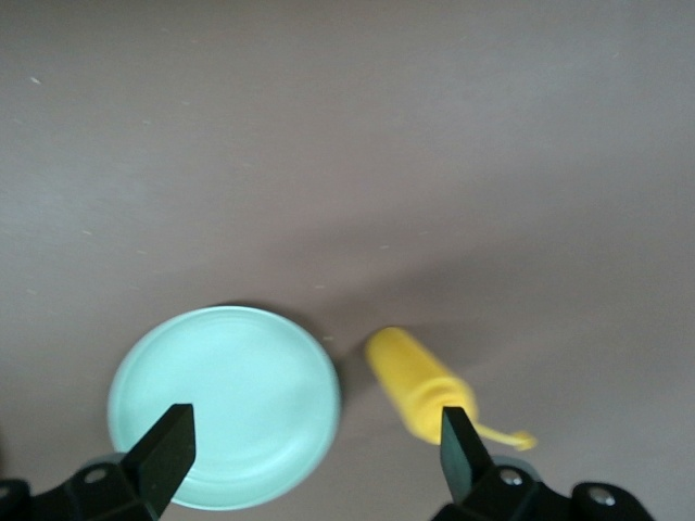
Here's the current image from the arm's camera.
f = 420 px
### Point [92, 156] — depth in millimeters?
356 millimeters

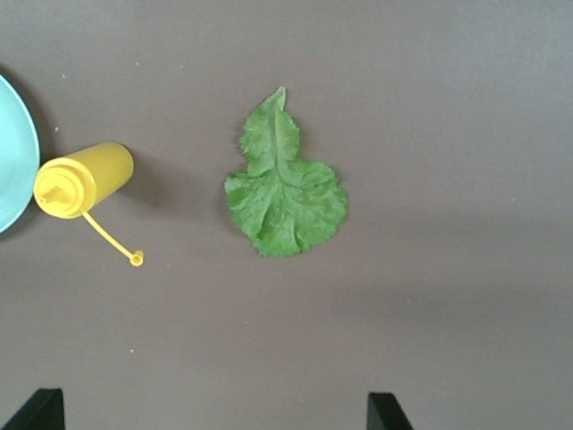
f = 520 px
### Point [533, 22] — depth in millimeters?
513 millimeters

